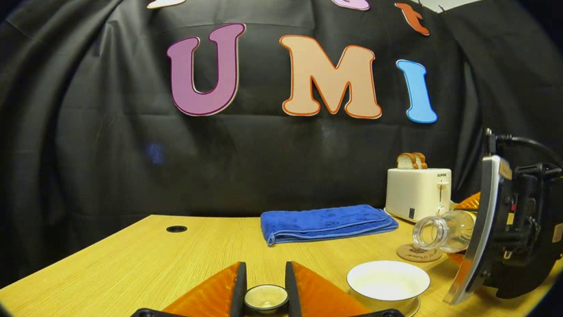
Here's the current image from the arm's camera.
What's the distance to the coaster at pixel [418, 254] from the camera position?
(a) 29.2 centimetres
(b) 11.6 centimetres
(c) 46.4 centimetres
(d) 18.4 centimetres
(a)

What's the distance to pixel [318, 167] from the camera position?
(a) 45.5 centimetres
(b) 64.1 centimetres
(b)

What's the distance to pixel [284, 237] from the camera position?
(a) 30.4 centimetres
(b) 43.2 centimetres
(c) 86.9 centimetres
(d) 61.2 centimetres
(b)

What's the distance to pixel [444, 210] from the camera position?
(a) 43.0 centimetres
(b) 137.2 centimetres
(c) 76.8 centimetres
(a)

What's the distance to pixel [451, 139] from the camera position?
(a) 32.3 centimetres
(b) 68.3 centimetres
(b)

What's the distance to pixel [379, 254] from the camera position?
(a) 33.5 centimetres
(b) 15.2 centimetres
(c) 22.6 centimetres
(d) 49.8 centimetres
(a)

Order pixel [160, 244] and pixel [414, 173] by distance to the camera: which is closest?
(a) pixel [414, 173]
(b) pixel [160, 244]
(b)

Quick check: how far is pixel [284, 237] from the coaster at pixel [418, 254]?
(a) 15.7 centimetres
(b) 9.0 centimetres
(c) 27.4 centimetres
(c)

